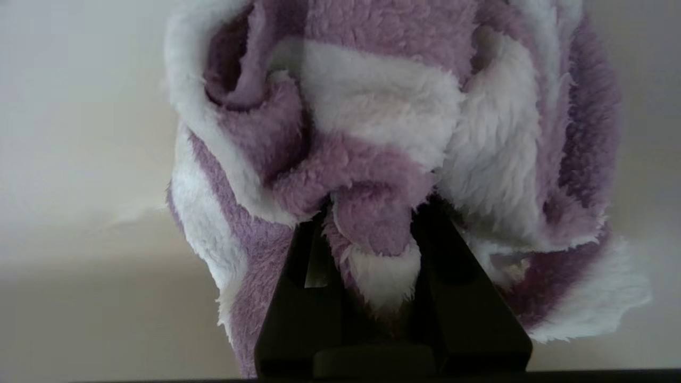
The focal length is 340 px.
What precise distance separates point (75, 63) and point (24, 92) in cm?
2.7

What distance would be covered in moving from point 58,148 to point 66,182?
0.052 ft

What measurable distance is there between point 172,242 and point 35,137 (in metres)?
0.070

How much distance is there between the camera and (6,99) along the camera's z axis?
136 mm

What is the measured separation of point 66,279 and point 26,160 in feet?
0.197

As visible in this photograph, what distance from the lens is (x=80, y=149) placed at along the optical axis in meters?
0.144

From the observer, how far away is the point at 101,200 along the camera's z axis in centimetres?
15.6

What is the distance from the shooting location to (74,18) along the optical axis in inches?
4.76

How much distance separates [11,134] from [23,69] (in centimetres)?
3.1

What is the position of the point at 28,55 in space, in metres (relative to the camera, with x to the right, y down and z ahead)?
(-0.118, -0.051, 0.127)

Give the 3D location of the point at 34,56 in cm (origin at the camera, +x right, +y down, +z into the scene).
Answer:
(-11.6, -5.1, 12.7)

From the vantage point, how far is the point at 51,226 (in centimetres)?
16.1

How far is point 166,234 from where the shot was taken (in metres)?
0.156

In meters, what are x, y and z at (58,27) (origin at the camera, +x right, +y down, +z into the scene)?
(-0.102, -0.059, 0.122)

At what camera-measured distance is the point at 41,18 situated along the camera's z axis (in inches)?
4.75

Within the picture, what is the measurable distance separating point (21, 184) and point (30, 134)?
2.7cm

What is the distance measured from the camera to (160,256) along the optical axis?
0.162 m

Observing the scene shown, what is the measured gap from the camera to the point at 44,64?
128mm
